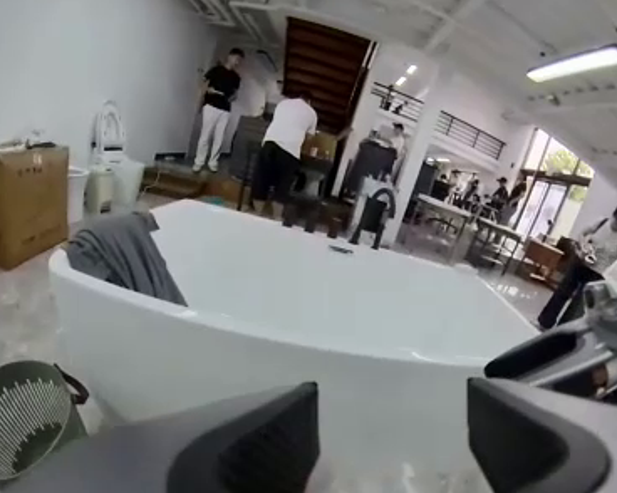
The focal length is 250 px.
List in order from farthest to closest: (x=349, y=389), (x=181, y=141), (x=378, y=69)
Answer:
(x=181, y=141), (x=378, y=69), (x=349, y=389)

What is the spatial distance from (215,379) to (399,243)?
137.09 inches

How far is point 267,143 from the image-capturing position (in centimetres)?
260.2

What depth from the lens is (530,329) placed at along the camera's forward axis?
64.6 cm

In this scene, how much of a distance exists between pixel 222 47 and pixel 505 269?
20.946 feet

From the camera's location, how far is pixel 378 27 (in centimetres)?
267.4

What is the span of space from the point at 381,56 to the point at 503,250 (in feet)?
12.557

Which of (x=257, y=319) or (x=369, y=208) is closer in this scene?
(x=257, y=319)

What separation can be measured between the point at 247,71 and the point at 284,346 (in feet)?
19.361

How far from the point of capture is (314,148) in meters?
3.283

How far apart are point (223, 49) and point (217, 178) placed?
2762 mm

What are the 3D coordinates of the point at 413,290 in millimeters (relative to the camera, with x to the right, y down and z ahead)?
(470, 204, 1069)

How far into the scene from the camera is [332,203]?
348.4cm

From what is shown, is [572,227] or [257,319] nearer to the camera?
[257,319]

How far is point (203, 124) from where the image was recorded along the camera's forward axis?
11.580 feet

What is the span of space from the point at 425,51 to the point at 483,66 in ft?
2.883

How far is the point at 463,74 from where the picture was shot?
2.717m

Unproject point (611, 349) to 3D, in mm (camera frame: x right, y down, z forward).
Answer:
(185, 66, 77)

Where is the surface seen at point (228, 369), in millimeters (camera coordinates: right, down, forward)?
(-169, 240, 488)

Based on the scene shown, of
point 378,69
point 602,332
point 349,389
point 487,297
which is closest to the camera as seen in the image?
point 602,332

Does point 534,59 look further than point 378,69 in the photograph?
No

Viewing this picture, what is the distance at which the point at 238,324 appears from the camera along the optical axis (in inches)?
18.47

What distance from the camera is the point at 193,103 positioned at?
4061mm
